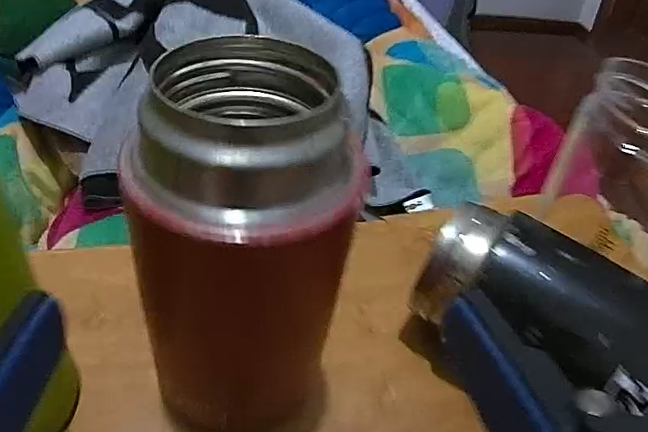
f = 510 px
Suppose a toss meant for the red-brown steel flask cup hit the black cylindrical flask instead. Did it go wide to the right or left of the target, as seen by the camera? Right.
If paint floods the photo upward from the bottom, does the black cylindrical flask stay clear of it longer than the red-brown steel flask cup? No.
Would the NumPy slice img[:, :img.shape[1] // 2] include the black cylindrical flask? No.
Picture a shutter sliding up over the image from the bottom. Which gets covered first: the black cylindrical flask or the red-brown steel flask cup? The black cylindrical flask.
